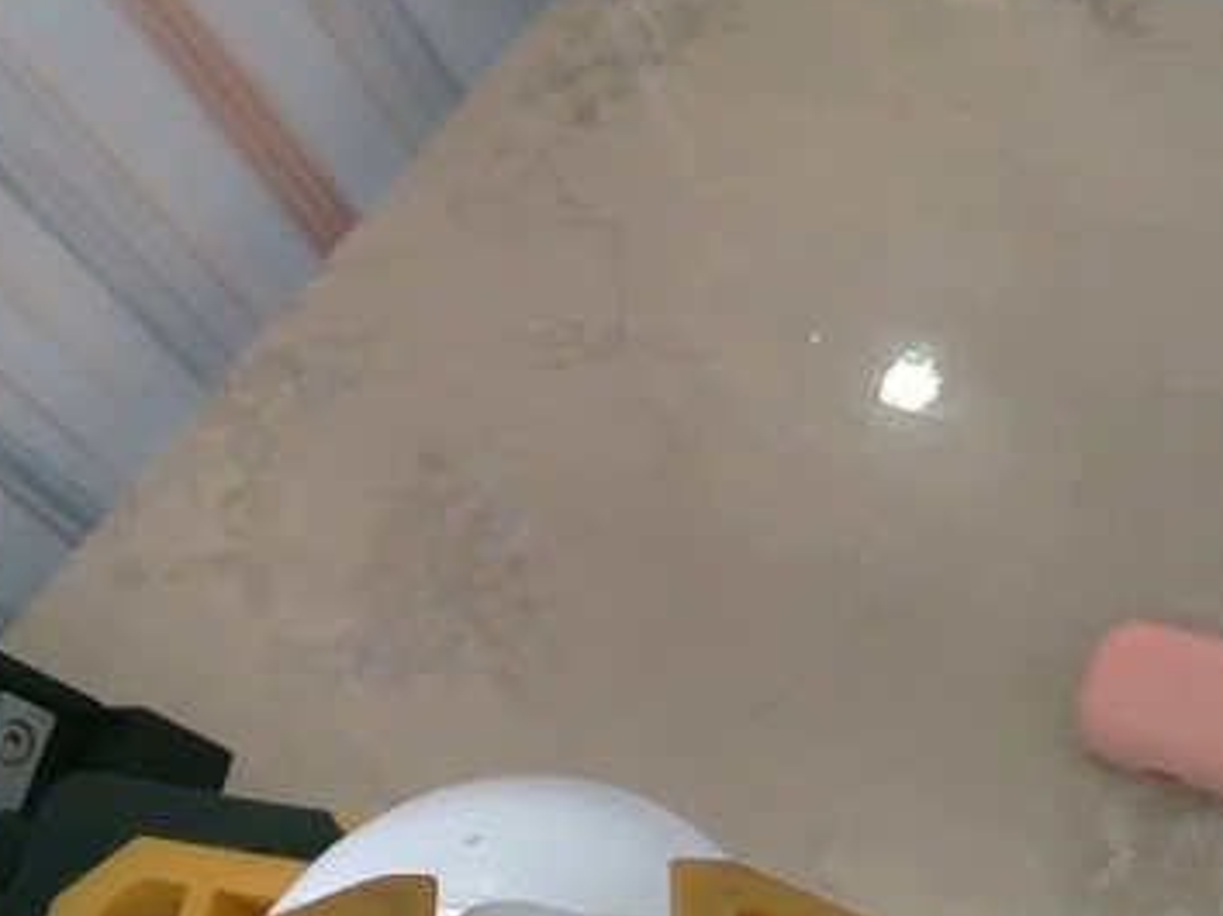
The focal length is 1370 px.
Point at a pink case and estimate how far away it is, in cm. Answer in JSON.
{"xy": [1197, 710], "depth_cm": 38.9}
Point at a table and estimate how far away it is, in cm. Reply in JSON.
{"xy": [834, 178], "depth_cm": 60.8}
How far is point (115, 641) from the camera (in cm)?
63.8
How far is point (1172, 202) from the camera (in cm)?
52.0
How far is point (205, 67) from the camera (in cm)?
73.1
